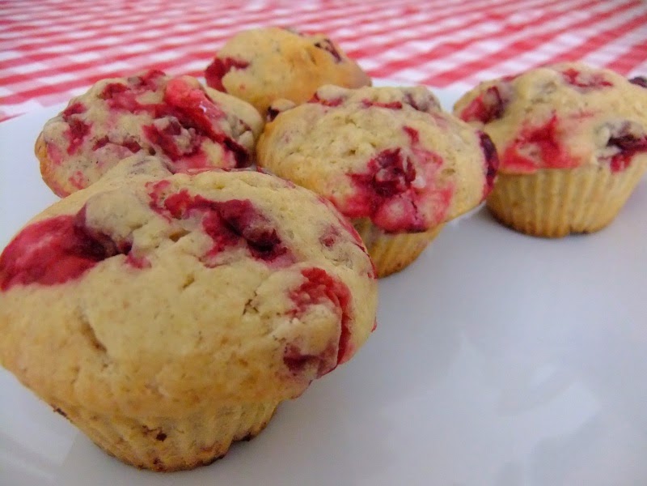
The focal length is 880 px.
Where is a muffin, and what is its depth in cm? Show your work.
Pixel: (382, 164)
Endpoints: (267, 123), (484, 198)
Apparent span = √((484 − 267)² + (198 − 123)²) = 230 px
True span ≈ 6.8 cm
Distance from the camera = focal length × true span ÷ apparent span = 880 × 6.8 ÷ 230 = 26.0 cm
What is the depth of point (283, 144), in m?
0.270
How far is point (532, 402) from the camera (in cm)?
23.7
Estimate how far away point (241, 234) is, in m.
0.205
